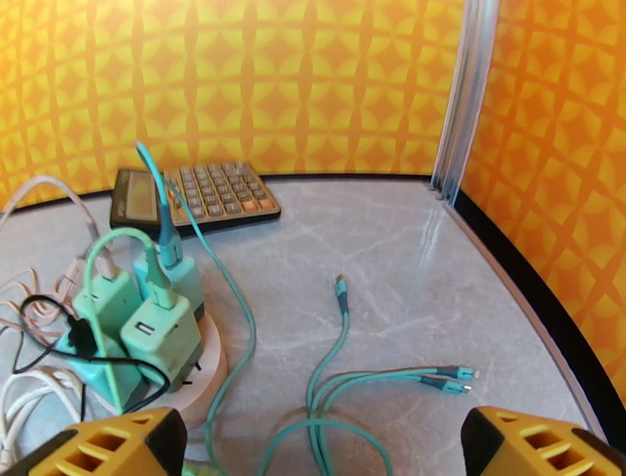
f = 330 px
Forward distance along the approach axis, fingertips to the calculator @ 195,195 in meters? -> 0.277
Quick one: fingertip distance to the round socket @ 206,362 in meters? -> 0.118
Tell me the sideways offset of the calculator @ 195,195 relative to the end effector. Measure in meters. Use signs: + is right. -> -0.144
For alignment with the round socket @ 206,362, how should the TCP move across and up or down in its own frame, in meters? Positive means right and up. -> (-0.072, -0.055)
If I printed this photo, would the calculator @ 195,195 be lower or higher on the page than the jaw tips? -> higher
